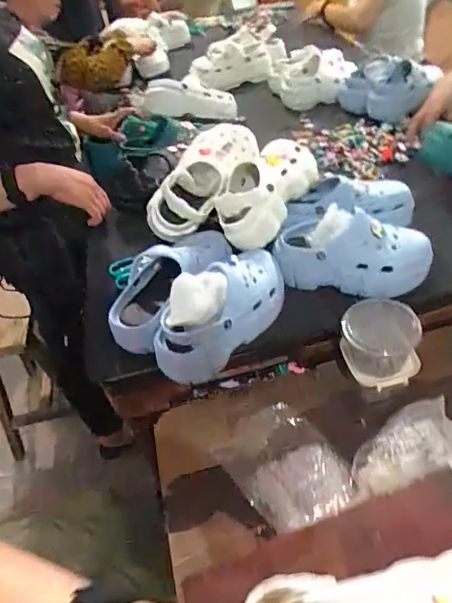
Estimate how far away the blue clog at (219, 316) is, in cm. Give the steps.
Endpoints: (157, 363), (272, 254)
Physical size ≈ 24.5 cm
Size in pixels = √((272 − 157)² + (363 − 254)²) = 158 px
Focal length ≈ 470 px
Depth = focal length × physical size ÷ size in pixels = 470 × 24.5 ÷ 158 = 72.9 cm
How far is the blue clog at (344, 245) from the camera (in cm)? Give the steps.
Endpoints: (274, 241), (431, 262)
Physical size ≈ 27.0 cm
Size in pixels = √((431 − 274)² + (262 − 241)²) = 158 px
Depth = focal length × physical size ÷ size in pixels = 470 × 27.0 ÷ 158 = 80.3 cm
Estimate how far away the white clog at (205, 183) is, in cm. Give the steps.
Endpoints: (244, 125), (156, 235)
Physical size ≈ 26.1 cm
Size in pixels = √((244 − 156)² + (235 − 125)²) = 141 px
Depth = focal length × physical size ÷ size in pixels = 470 × 26.1 ÷ 141 = 87.0 cm
